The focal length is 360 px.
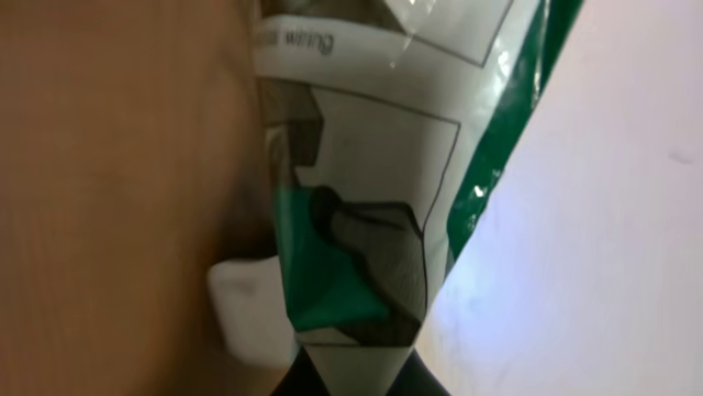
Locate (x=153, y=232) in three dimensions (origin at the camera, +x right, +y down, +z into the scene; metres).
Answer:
(-0.139, 0.026, 0.252)

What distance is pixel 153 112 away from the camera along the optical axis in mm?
251

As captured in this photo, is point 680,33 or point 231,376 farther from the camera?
point 231,376

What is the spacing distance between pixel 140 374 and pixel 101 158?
5.91 inches

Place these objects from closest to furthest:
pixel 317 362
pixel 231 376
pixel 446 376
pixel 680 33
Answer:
pixel 317 362
pixel 680 33
pixel 231 376
pixel 446 376

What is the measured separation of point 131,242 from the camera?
0.24 meters

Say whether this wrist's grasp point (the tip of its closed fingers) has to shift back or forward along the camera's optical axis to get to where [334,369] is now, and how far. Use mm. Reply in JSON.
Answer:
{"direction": "back", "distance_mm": 35}

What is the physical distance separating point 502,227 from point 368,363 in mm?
260

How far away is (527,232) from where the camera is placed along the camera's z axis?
28.0 cm

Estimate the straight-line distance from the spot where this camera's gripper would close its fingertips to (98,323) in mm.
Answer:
212

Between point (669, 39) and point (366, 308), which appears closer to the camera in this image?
point (366, 308)

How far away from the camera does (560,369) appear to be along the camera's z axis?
0.28 m

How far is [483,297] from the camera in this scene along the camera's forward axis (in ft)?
1.02

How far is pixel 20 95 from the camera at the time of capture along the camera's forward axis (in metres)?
0.19

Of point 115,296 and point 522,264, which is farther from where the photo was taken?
point 522,264

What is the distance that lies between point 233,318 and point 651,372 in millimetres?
307

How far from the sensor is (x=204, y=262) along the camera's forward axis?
0.28 meters

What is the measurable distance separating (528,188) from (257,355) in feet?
0.82

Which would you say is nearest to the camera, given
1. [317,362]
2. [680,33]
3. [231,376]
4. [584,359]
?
[317,362]

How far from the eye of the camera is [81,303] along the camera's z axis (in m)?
0.22

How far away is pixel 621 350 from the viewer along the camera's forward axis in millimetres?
256

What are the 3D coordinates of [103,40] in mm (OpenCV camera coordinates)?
(-156, -100, 226)

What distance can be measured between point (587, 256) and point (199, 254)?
0.29 m

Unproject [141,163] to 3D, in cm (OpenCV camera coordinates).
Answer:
(-14.3, -2.3, 24.5)

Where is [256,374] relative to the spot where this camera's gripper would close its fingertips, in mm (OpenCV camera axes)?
(-84, 129, 233)

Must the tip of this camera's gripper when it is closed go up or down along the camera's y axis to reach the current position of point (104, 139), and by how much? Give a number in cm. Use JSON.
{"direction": "up", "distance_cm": 7.2}

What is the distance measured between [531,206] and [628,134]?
77mm
